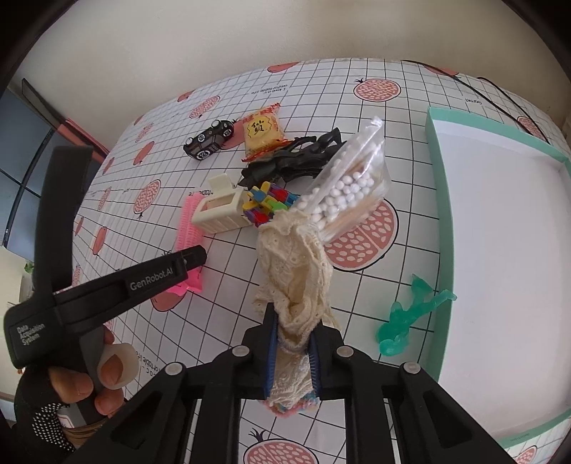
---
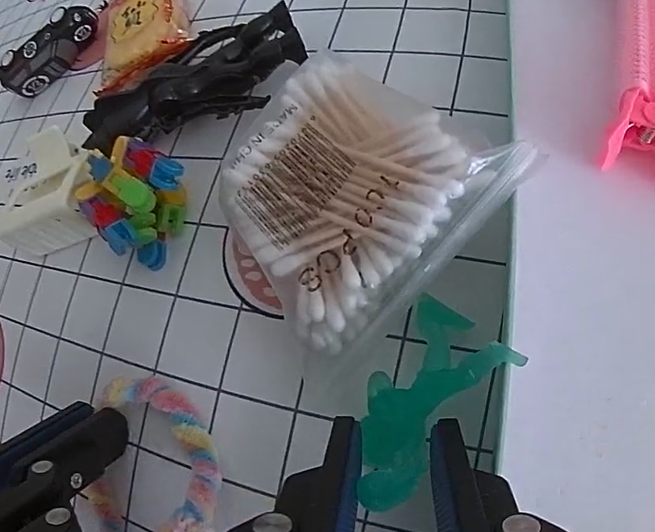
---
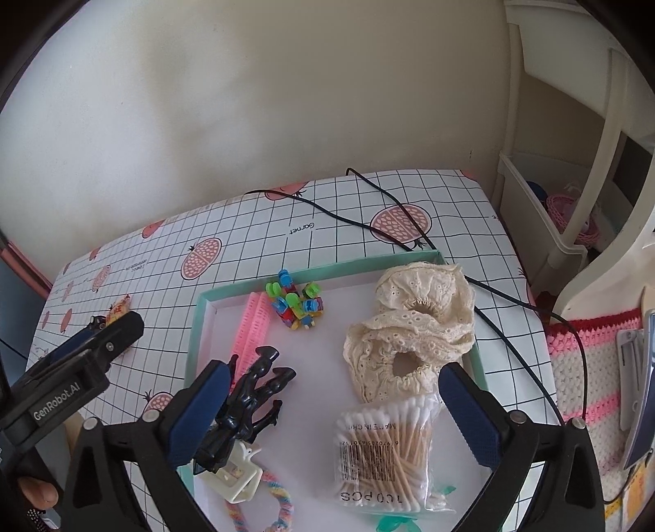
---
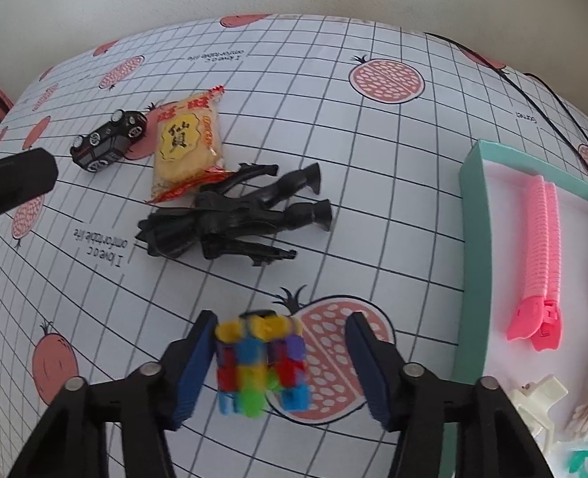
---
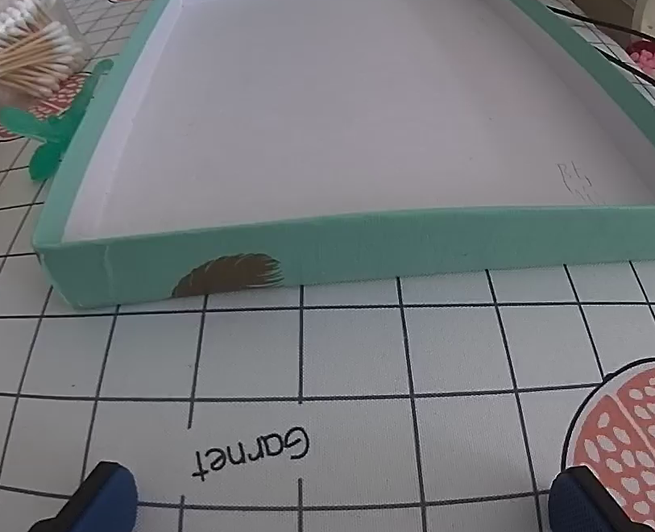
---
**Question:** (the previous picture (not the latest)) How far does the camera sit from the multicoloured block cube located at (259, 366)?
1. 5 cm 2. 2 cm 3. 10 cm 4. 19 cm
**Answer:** 3.

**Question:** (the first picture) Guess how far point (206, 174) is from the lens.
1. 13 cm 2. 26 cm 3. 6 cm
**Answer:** 2.

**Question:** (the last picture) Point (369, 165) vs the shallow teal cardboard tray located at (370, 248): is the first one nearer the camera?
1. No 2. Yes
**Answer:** 1.

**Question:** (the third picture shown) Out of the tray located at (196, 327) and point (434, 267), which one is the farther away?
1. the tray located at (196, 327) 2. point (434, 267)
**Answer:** 1.

